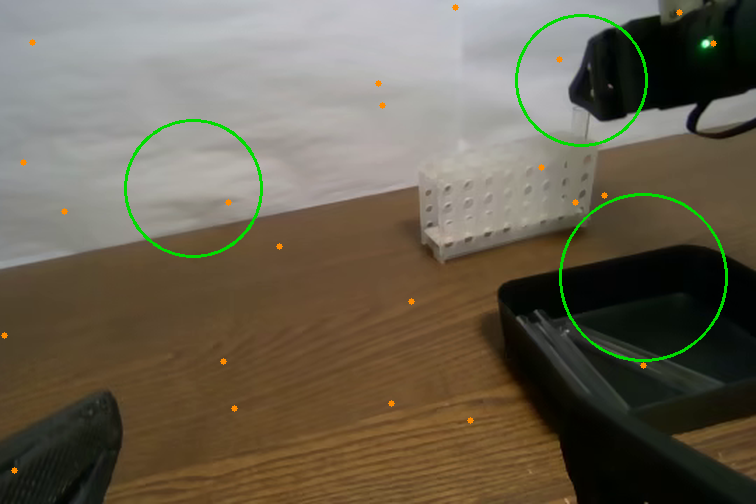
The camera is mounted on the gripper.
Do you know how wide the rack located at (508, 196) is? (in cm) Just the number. 11
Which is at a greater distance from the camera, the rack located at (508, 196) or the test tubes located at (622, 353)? rack
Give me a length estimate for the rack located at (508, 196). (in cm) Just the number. 19
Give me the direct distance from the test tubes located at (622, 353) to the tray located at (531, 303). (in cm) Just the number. 7
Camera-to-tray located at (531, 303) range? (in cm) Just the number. 36
